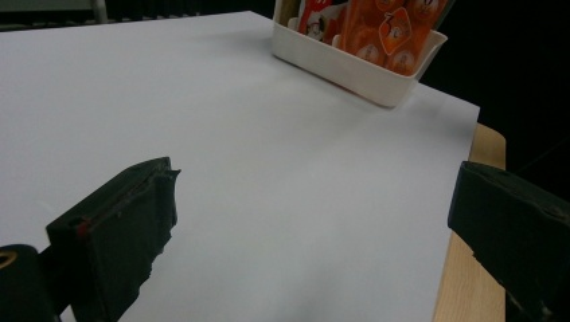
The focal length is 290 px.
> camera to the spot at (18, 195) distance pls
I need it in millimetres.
about 176 millimetres
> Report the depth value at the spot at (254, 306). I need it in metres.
about 0.157 metres
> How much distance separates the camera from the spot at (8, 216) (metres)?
about 0.164 metres
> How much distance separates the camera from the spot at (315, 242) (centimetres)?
about 19.9 centimetres
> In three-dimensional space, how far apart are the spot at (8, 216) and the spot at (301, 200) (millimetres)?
about 181 millimetres
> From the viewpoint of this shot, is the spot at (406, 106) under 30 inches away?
yep
